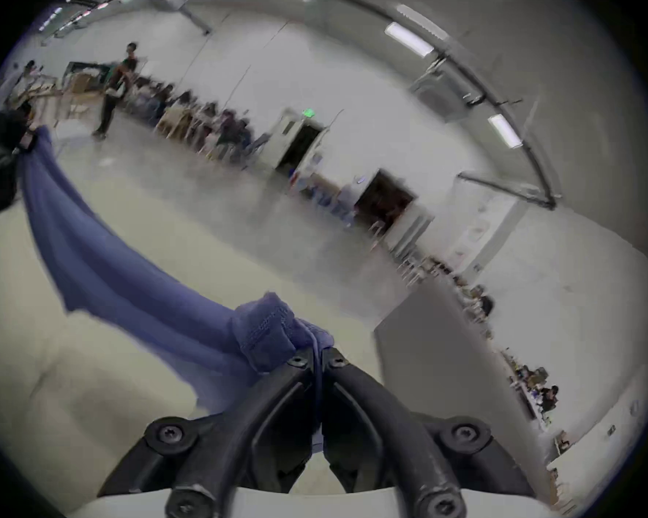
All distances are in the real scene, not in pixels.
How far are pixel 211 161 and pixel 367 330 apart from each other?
448.0cm

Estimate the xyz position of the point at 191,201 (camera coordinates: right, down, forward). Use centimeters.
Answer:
(-162.9, -70.7, 215.9)

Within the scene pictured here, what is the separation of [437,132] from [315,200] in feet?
15.694

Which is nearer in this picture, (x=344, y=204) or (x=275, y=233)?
(x=275, y=233)

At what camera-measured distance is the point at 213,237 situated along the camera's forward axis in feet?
3.367

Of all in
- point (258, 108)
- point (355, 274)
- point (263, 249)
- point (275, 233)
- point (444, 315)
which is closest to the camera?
point (444, 315)

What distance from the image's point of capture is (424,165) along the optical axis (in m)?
5.960

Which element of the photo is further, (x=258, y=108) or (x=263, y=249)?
(x=258, y=108)

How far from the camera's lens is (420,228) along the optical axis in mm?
5881

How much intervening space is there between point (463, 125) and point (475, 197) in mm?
2651

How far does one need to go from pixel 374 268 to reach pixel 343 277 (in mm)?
1443

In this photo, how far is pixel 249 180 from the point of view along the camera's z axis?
423.9 centimetres

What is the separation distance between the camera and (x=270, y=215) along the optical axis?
3.350 m

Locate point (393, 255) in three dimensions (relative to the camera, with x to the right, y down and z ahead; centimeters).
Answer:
(221.1, -11.6, 635.3)

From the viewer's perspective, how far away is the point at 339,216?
5.971 meters

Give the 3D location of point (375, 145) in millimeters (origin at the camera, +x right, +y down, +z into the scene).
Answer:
(1631, -3549, 5798)

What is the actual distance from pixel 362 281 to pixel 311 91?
588.7 cm

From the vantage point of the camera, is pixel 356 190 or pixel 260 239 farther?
pixel 356 190

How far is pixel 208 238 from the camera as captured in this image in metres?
0.995

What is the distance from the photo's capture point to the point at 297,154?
6.061 meters

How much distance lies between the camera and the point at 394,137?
18.500 feet

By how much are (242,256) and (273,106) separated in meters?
6.485

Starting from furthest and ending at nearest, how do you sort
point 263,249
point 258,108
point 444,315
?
1. point 258,108
2. point 263,249
3. point 444,315
